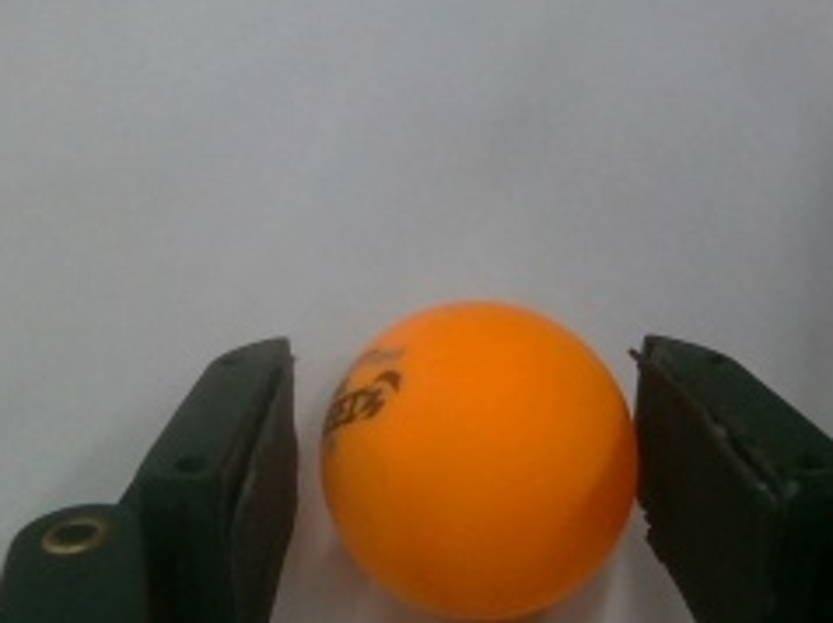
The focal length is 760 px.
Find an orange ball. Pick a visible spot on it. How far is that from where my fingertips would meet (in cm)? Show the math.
Where the fingertips would meet: at (457, 400), depth ≈ 11.4 cm
Orange ball: at (477, 460), depth ≈ 7.1 cm
Forward = object depth - fingertip depth = 7.1 - 11.4 = -4.3 cm
Right of the fingertips ≈ -0.2 cm
Down from the fingertips ≈ 0.3 cm
Distance = √(forward² + right² + down²) = √((-4.3)² + (-0.2)² + 0.3²) = 4.3 cm
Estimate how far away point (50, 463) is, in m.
0.114
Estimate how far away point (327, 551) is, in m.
0.110
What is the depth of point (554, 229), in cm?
15.4
